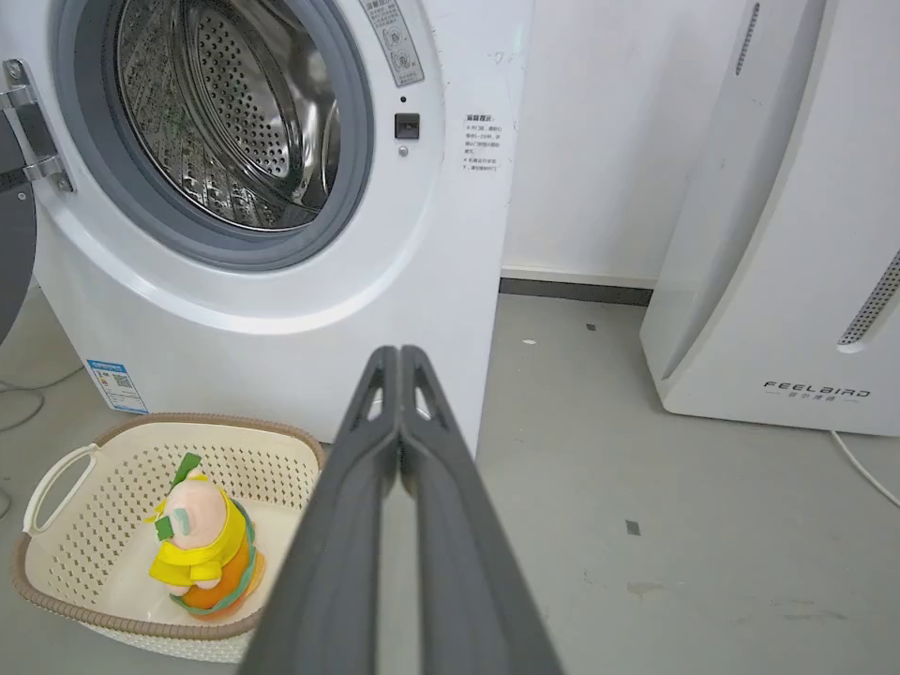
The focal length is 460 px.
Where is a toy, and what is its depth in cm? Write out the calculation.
Location: (210, 563)
Opposite edges: (161, 501), (245, 596)
Size in pixels = sqrt((245 - 161)^2 + (596 - 501)^2) = 127 px
Physical size: about 14.3 cm
Distance from the camera = focal length * physical size / size in pixels = 460 * 14.3 / 127 = 51.8 cm
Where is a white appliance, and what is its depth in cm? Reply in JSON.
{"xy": [818, 322], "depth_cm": 57.4}
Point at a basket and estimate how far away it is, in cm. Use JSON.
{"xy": [85, 554], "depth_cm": 52.6}
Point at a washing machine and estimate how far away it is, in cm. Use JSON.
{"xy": [235, 153], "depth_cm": 82.9}
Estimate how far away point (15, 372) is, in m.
0.909
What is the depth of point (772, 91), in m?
0.483
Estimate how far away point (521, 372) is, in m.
0.853
